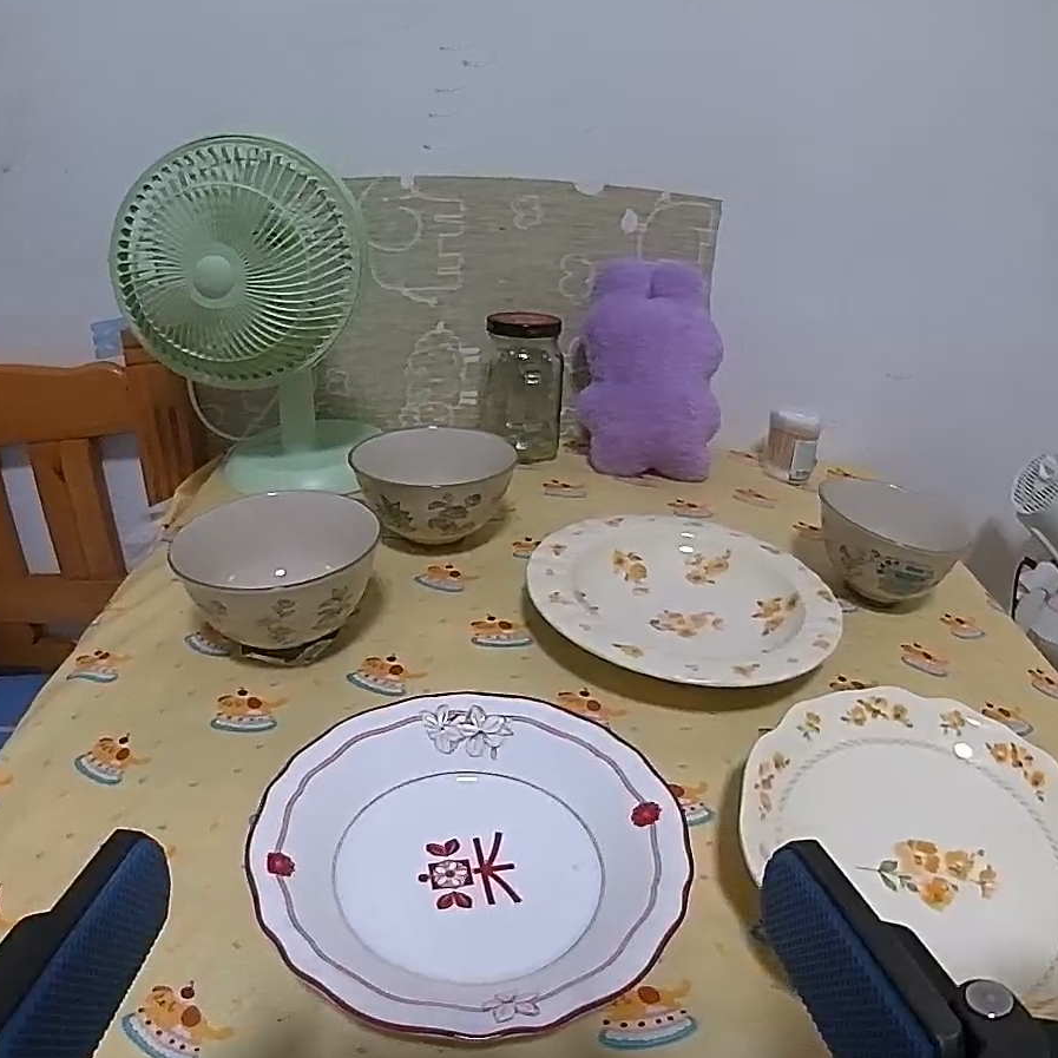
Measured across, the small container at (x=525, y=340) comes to 3.0 in.
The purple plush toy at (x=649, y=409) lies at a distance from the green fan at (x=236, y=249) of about 15.3 in.
